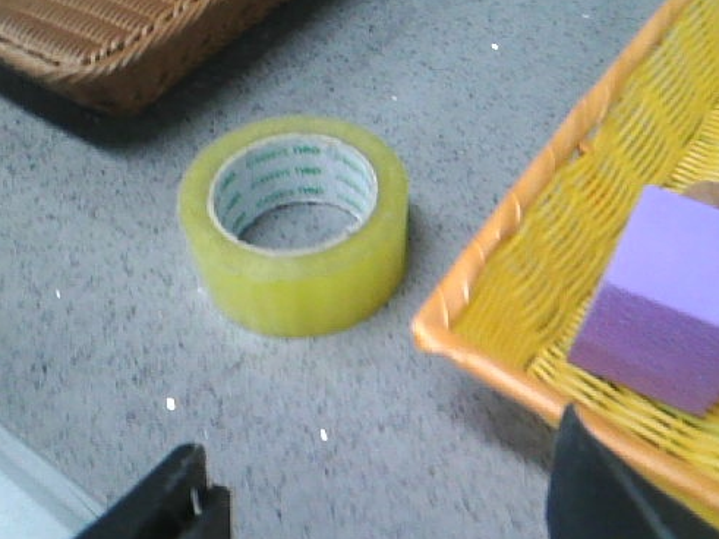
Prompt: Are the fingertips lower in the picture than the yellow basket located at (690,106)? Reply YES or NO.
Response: YES.

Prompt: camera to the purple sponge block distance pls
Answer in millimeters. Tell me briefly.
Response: The camera is 267 millimeters from the purple sponge block.

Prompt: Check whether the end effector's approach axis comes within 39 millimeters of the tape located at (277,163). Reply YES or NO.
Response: NO.

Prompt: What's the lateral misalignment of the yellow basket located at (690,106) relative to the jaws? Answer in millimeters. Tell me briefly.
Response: My estimate is 175 millimeters right.

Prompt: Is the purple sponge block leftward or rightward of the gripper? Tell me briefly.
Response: Right, no doubt.

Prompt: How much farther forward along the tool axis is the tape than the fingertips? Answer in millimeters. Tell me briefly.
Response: About 286 millimeters, forward only.

